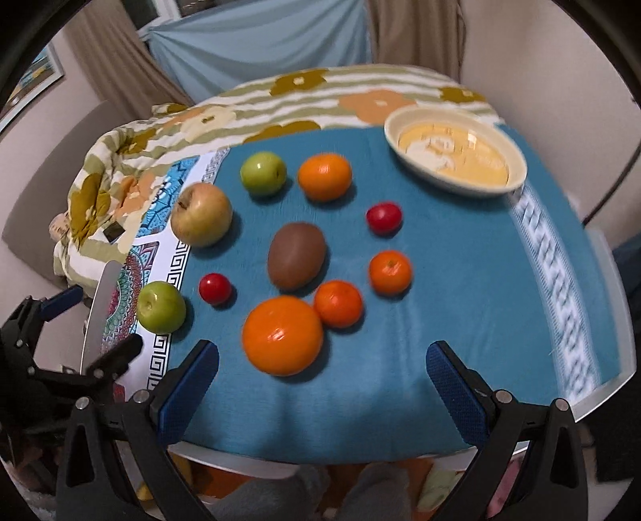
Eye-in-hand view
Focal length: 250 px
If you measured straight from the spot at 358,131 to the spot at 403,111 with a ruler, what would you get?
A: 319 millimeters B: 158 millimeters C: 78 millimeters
C
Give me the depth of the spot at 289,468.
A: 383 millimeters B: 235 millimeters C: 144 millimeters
C
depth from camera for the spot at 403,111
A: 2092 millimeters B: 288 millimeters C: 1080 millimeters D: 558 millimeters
B
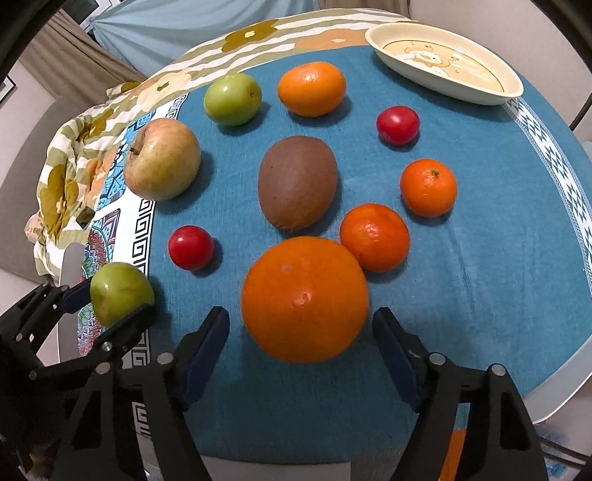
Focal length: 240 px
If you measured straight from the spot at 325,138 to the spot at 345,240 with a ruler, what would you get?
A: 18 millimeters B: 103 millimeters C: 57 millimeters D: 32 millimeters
B
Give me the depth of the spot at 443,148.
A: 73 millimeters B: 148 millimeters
B
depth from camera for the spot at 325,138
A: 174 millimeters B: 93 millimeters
A
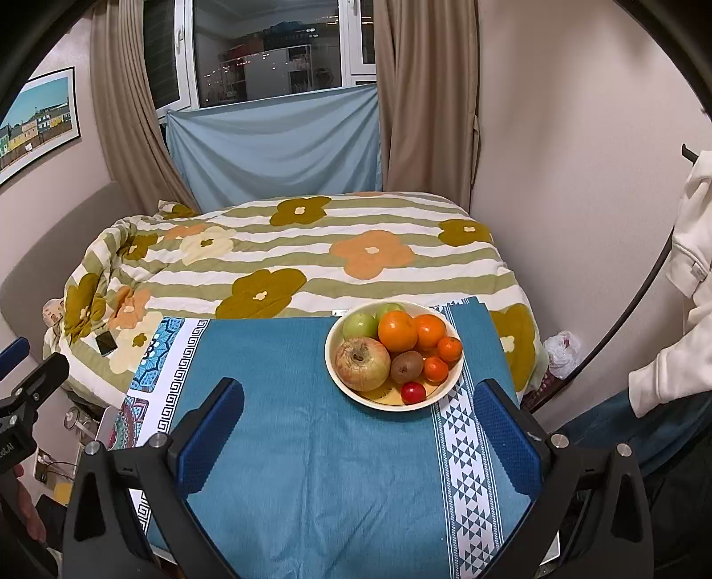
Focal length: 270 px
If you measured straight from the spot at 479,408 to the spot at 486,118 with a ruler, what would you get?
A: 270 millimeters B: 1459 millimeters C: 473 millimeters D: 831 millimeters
B
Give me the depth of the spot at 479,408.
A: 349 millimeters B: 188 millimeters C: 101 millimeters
C
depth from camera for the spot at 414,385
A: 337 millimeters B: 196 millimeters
A
